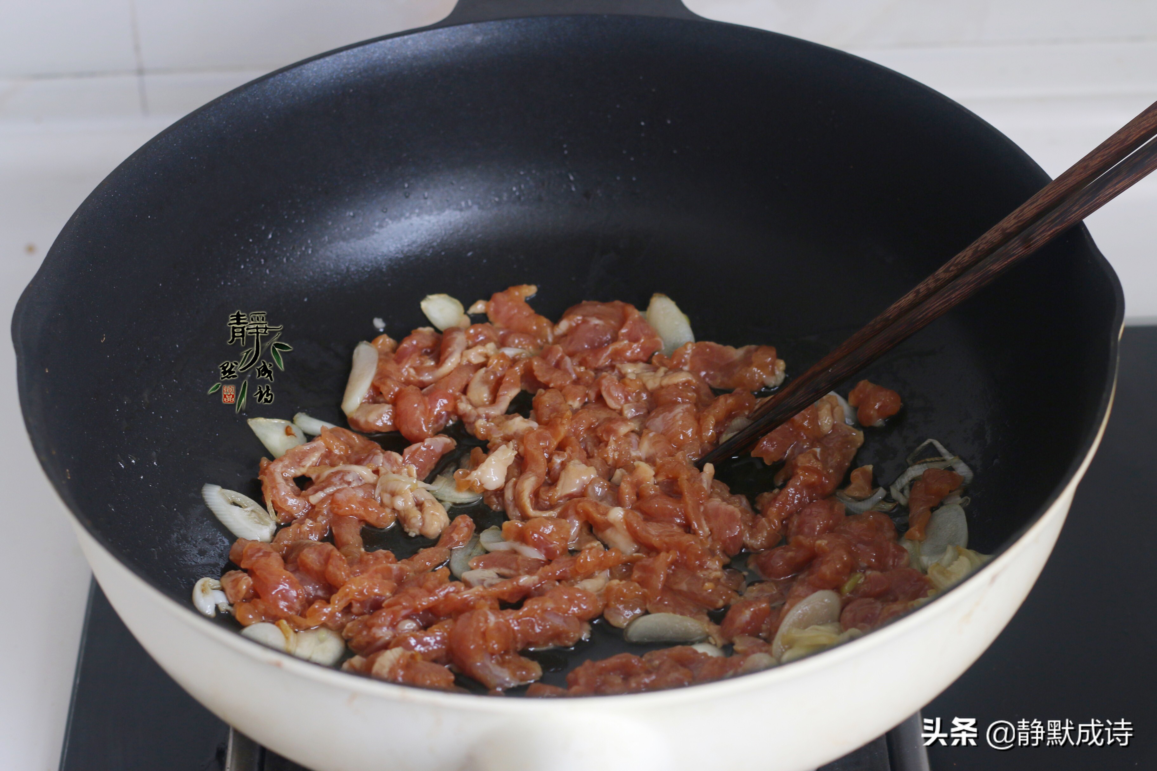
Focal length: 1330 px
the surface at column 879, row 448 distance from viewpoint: 386 millimetres.
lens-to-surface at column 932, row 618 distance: 267 millimetres.
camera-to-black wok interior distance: 447 millimetres.
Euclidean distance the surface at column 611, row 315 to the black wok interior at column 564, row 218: 46 millimetres.
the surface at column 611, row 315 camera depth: 420 millimetres.
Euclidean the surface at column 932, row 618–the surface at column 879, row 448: 124 millimetres.
